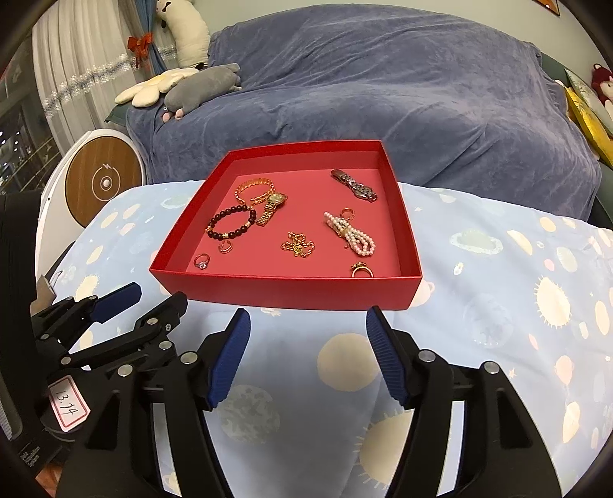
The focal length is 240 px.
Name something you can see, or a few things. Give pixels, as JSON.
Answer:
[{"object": "gold ring", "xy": [361, 266]}]

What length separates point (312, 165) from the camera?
1.148 ft

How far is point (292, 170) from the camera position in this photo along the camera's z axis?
360 millimetres

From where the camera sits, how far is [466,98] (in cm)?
62.2

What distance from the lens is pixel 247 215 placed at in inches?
11.89

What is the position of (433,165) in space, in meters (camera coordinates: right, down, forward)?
(0.396, -0.260, 0.629)

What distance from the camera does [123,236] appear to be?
12.75 inches

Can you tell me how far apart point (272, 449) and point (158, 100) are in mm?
1372

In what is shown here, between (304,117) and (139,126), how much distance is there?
34.05 inches

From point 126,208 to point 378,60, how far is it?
42.91 inches

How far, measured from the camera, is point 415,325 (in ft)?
0.581

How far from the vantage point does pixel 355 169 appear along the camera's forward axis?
34.3 cm

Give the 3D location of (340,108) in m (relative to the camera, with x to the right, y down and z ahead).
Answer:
(0.105, -0.446, 0.650)

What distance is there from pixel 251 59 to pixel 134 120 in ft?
2.425

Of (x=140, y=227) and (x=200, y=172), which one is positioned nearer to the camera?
(x=140, y=227)

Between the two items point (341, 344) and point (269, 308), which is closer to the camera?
point (341, 344)

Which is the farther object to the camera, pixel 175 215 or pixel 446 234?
pixel 175 215

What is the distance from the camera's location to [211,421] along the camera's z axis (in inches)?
5.49
